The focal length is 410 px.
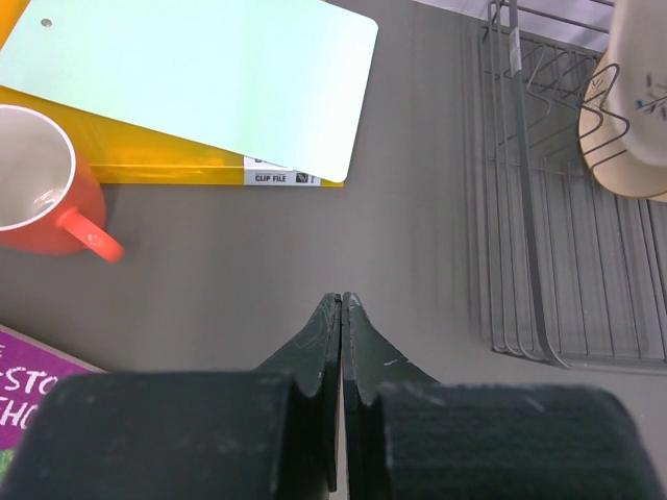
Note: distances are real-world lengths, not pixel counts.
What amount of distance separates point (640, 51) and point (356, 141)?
0.30 m

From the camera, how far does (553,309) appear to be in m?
0.41

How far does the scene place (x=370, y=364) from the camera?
0.272 ft

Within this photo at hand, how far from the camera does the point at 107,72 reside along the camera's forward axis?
359 mm

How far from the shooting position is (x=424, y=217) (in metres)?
0.41

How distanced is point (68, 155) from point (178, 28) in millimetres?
193

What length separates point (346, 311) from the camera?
12.1cm

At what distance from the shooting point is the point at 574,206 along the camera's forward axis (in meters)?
0.45

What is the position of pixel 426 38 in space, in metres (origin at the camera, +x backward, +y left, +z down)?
(-0.468, -0.102, -0.247)

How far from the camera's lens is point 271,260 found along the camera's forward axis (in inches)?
14.31

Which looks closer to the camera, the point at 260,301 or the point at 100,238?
the point at 100,238

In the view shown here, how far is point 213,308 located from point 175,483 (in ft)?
1.08

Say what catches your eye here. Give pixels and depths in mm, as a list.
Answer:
- green folder (199, 78): 378 mm
- orange mug (42, 192): 326 mm
- purple book (31, 376): 287 mm
- rack (552, 261): 426 mm

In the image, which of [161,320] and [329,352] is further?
[161,320]

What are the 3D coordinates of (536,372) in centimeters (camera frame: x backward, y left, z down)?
(-39.1, -19.1, 11.8)

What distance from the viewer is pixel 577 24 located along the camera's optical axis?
0.49 m

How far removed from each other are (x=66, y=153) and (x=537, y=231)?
1.410 ft

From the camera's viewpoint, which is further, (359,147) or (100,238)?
(359,147)
